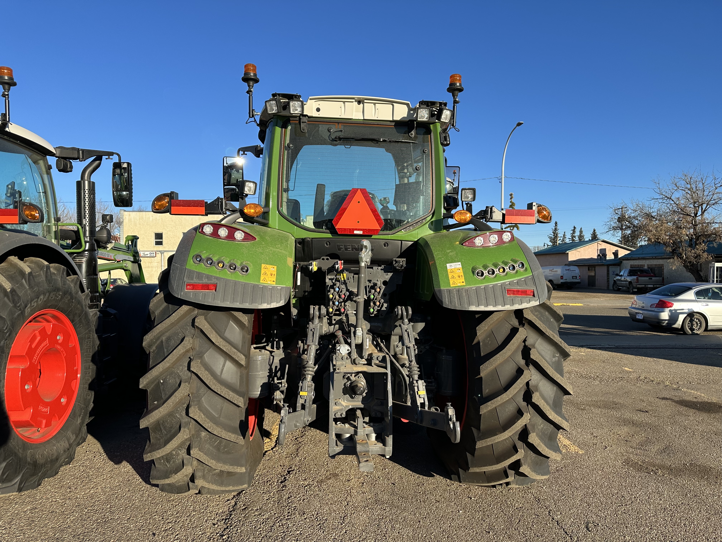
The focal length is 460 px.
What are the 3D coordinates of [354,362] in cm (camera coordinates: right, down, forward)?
(-4, 60, 301)

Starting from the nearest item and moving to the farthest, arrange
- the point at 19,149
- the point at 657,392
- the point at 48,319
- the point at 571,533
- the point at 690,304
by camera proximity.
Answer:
the point at 571,533 → the point at 48,319 → the point at 19,149 → the point at 657,392 → the point at 690,304

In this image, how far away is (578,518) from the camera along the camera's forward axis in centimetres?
283

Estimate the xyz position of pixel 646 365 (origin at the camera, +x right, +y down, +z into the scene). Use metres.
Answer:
(4.83, 1.60, 7.71)

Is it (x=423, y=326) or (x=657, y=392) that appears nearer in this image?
(x=423, y=326)

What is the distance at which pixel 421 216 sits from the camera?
3.78 m

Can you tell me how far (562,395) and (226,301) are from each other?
227cm

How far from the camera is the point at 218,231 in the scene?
3.05 meters

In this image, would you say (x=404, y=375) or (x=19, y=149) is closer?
(x=404, y=375)

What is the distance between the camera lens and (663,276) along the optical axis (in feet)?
113

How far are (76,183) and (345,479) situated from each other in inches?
159

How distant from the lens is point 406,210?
3828 millimetres

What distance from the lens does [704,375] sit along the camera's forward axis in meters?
7.02

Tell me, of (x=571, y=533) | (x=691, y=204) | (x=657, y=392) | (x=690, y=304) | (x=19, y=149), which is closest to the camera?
(x=571, y=533)

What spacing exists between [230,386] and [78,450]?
1.92 m

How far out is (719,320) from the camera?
12711 mm

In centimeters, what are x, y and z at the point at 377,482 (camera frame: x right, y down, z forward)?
(12, 150, 323)

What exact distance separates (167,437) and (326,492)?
1113 mm

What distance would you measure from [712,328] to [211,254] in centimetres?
1462

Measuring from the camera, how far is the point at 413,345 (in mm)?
3084

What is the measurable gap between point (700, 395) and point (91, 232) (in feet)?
24.7

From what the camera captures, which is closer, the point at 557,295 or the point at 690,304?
the point at 690,304

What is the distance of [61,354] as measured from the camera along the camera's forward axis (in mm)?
3389
